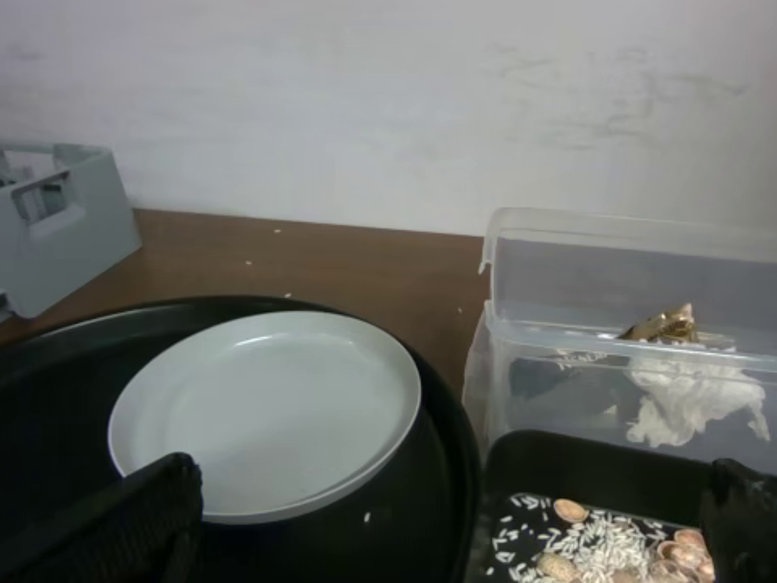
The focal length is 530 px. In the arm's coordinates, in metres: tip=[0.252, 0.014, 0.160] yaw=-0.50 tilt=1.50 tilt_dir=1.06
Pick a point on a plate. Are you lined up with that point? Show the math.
Plate: at (282, 395)
Where the gripper would land if lowered vertically: below the image
Offset right in the image: about -0.105 m
Offset up in the image: about 0.209 m
Image right, in the arm's axes = (cos(yaw), sin(yaw)) = (cos(-0.50), sin(-0.50)) = (0.878, -0.479)
Image up, in the arm's axes = (-sin(yaw), cos(yaw)) = (0.479, 0.878)
Move = offset right * image right + offset up * image up = -0.105 * (0.878, -0.479) + 0.209 * (0.479, 0.878) = (0.008, 0.234) m
New position = tip + move = (0.252, 0.014) + (0.008, 0.234) = (0.260, 0.248) m
Distance to move = sqrt(0.008^2 + 0.234^2) = 0.234 m
Lined up (within 0.02 m)? 0.234 >= 0.02, so no
